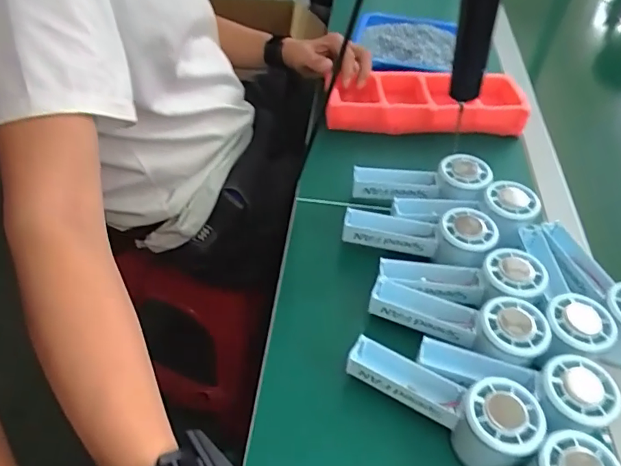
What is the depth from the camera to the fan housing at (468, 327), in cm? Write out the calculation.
Edge pixels: (372, 288), (550, 343)
Physical size parallel to the image plane ~ 16.6 cm
Size in the image = sqrt((550 - 372)**2 + (343 - 288)**2) = 186 px
Focal length ~ 500 px
Distance = focal length * physical size / size in the image = 500 * 16.6 / 186 = 44.6 cm
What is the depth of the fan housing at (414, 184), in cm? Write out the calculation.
Edge pixels: (352, 177), (493, 176)
Physical size parallel to the image plane ~ 16.0 cm
Size in the image = sqrt((493 - 352)**2 + (177 - 176)**2) = 141 px
Distance = focal length * physical size / size in the image = 500 * 16.0 / 141 = 56.7 cm
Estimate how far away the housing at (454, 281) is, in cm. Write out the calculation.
Edge pixels: (380, 275), (544, 267)
Physical size parallel to the image plane ~ 15.8 cm
Size in the image = sqrt((544 - 380)**2 + (275 - 267)**2) = 164 px
Distance = focal length * physical size / size in the image = 500 * 15.8 / 164 = 48.2 cm
